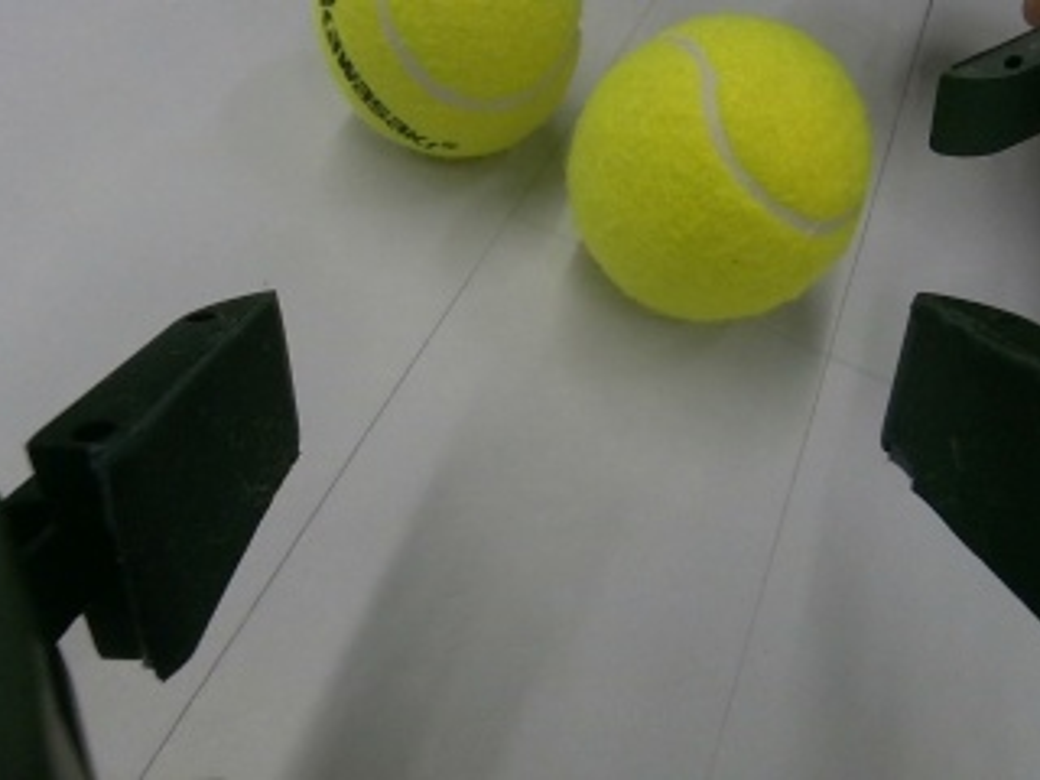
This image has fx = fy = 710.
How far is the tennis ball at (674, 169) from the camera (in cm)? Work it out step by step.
Actual size ≈ 6.2 cm
Opposite edges: (567, 169), (869, 169)
Size in the image = 869 - 567 = 302 px
Depth = focal length * actual size / size in the image = 710 * 6.2 / 302 = 14.6 cm
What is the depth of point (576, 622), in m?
0.142
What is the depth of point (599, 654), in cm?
14.0
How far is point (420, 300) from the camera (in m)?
0.175
